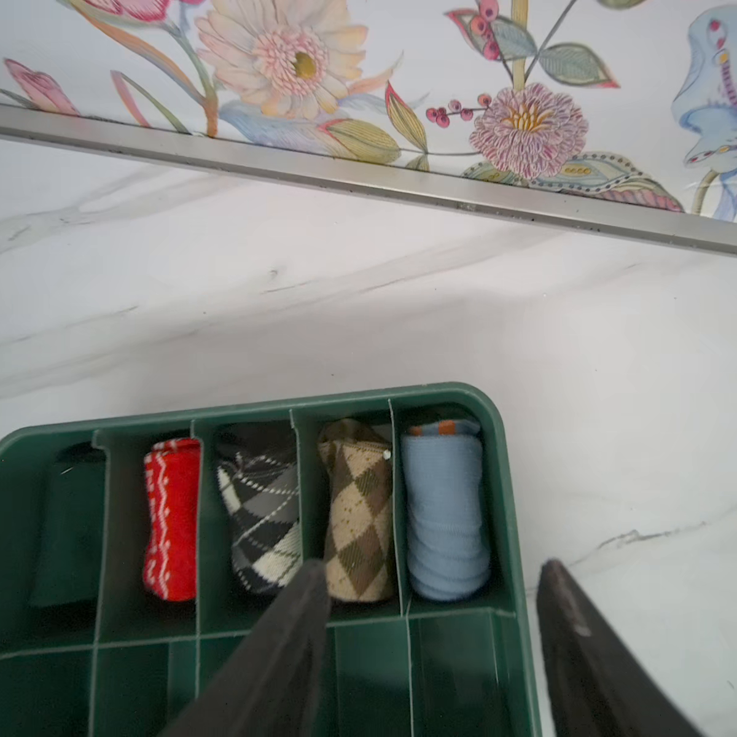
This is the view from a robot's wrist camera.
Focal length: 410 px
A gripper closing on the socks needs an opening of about 4.5 centimetres.
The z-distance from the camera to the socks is 24.0 centimetres.
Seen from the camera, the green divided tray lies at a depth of 25.2 centimetres.
